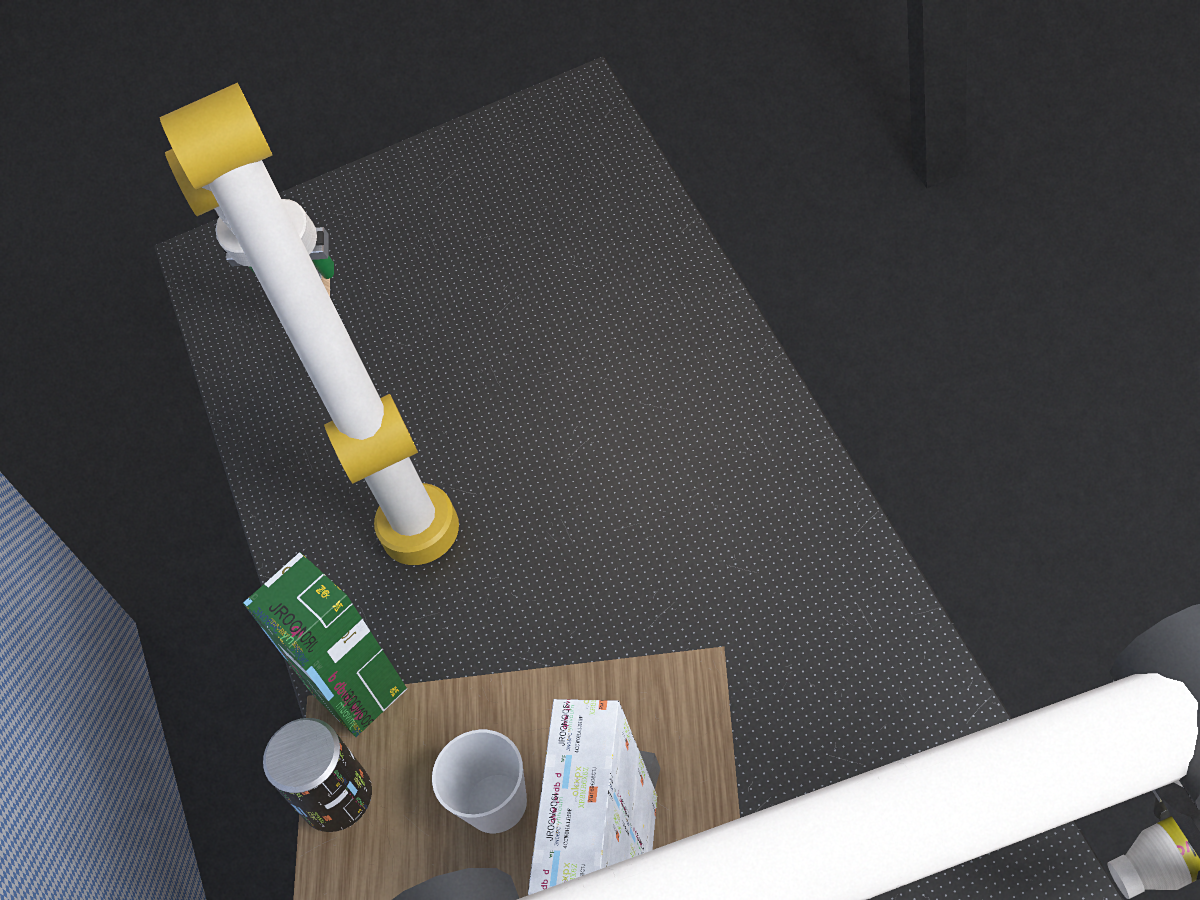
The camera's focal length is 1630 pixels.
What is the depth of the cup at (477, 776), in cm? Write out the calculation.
Real size ≈ 9.2 cm
Opposite edges: (472, 731), (484, 831)
Apparent size = √((484 − 472)² + (831 − 731)²) = 101 px
Distance from the camera = focal length × real size ÷ apparent size = 1630 × 9.2 ÷ 101 = 148.5 cm
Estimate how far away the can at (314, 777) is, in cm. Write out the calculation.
Real size ≈ 7.1 cm
Opposite edges: (289, 801), (347, 748)
Apparent size = √((347 − 289)² + (801 − 748)²) = 79 px
Distance from the camera = focal length × real size ÷ apparent size = 1630 × 7.1 ÷ 79 = 146.5 cm
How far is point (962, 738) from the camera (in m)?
0.964
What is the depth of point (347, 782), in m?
1.526
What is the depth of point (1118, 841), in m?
2.178
